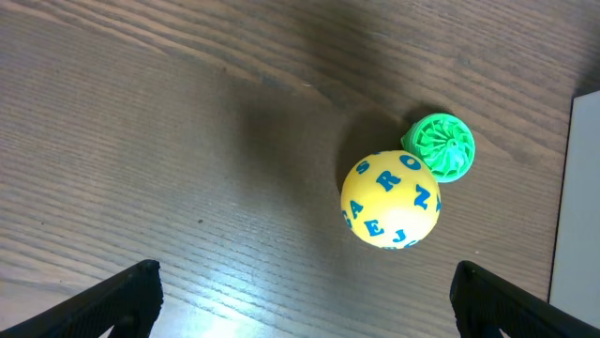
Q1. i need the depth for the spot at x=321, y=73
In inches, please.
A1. 9.7 in

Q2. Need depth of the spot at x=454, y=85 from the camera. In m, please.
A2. 0.255 m

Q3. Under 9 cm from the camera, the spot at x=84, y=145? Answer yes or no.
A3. no

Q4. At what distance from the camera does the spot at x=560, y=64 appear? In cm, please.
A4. 26.5 cm

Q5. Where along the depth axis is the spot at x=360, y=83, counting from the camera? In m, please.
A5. 0.248 m

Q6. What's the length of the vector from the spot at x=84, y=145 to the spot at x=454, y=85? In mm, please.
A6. 298 mm

